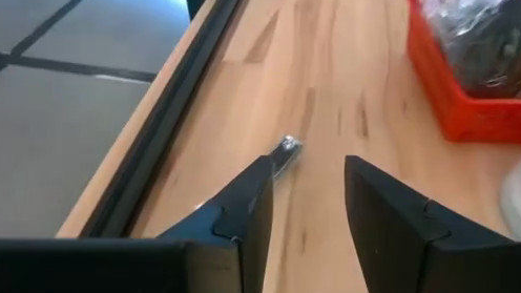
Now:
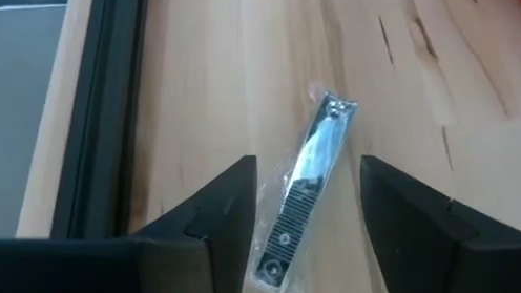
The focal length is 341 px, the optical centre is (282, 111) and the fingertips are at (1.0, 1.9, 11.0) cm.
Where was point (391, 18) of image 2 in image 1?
[347, 110]
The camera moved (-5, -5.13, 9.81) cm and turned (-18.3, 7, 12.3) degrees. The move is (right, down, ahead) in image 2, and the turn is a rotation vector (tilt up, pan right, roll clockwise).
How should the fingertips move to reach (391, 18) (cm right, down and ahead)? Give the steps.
Match in image 1: (347, 110)
Lens distortion: small
With the camera's turn undone = (347, 110) rotated by (18.3, -7, -12.3) degrees = (293, -12)
Disparity in x = 293 − 391 = -98 px
Pixels from centre = 293 − 282 = 11 px
Depth = (focal length × move right − pixels from centre × move ahead) / disparity = (341 × (-5) − 11 × 9.81) / (-98) = (-1705 − 107.91) / (-98) = -1812.91 / (-98) = 18.5 cm
Right of the camera = (x − centre x) × depth / focal length = (391 − 282) × 18.5 / 341 = 5.9 cm
Down from the camera = (y − centre y) × depth / focal length = (18 − 111) × 18.5 / 341 = -5.0 cm
From the fingertips = (right, down, depth) − fingertips = (5.9, -5.0, 18.5) − (1.0, 1.9, 11.0) = (4.9, -6.9, 7.5) cm
Between the fingers? no
